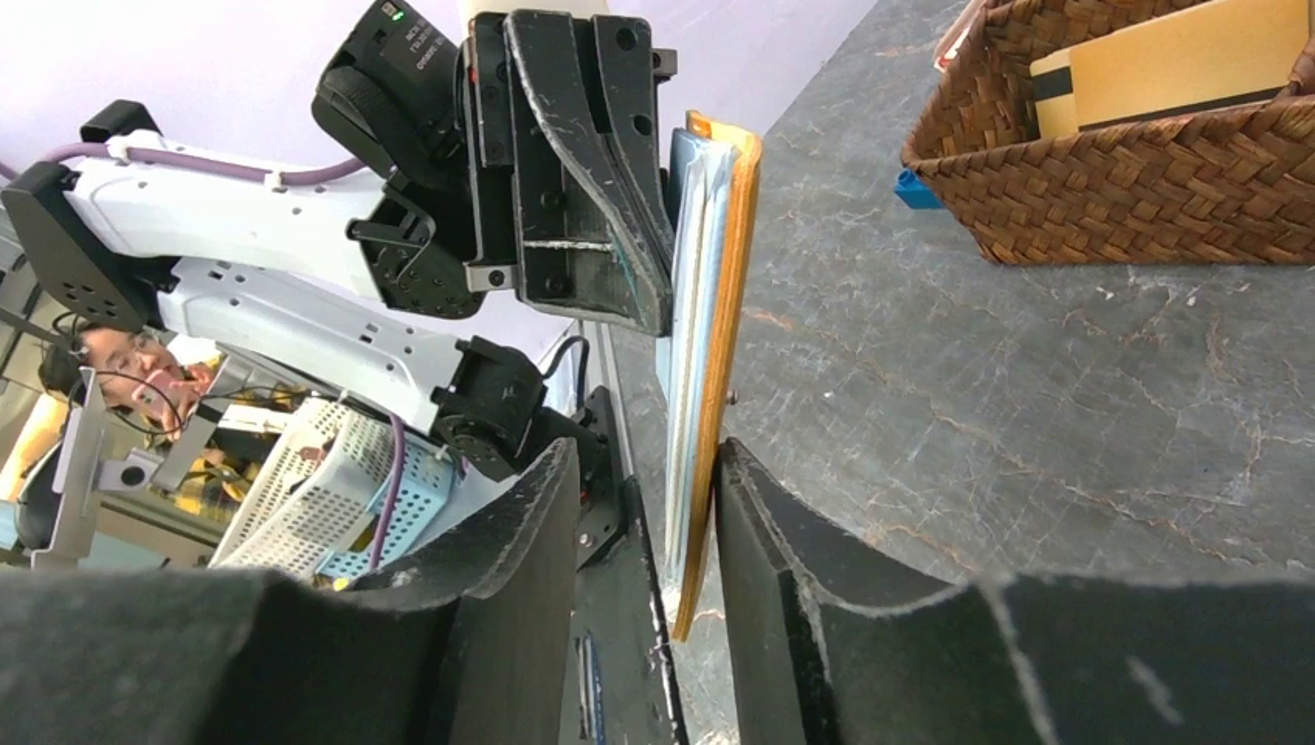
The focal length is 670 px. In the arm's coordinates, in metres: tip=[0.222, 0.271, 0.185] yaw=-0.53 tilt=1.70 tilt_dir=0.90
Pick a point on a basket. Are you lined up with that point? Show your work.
Basket: at (1185, 190)
Going straight down, the gripper lands at: (1039, 696)
Gap right in the image ≈ 0.133 m
Gap up in the image ≈ 0.114 m
Image right, in the arm's axes = (cos(yaw), sin(yaw)) = (cos(-0.53), sin(-0.53)) = (0.863, -0.506)
Image up, in the arm's axes = (-sin(yaw), cos(yaw)) = (0.506, 0.863)
Move = gap right * image right + gap up * image up = 0.133 * (0.863, -0.506) + 0.114 * (0.506, 0.863) = (0.172, 0.031) m
New position = tip + move = (0.222, 0.271) + (0.172, 0.031) = (0.394, 0.302) m
Length of the move = sqrt(0.172^2 + 0.031^2) = 0.175 m
Lined up (within 0.02 m)? 0.175 >= 0.02, so no
